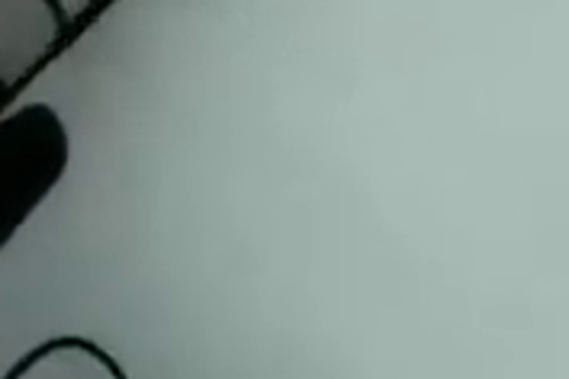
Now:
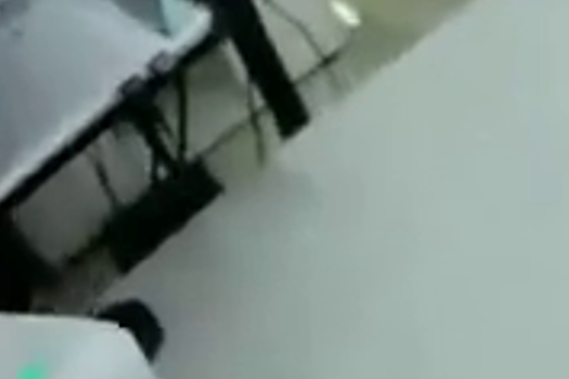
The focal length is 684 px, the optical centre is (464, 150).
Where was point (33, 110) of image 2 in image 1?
out of view
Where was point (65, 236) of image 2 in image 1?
[16, 51]
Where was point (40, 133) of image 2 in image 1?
out of view
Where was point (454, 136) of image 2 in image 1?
out of view
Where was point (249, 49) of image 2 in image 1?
out of view
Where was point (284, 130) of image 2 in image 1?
out of view
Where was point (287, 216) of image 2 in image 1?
out of view
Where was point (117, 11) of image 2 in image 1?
out of view
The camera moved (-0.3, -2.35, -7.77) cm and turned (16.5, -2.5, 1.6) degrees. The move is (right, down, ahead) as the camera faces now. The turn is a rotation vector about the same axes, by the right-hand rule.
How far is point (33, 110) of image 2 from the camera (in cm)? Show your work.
Same point in image 1: out of view, so can't triangulate
Depth by eye ≈ 40.1 cm
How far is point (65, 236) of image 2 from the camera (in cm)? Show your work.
Same point in image 1: (16, 51)
Lens distortion: too large to triangulate
Depth by eye ≈ 162.5 cm
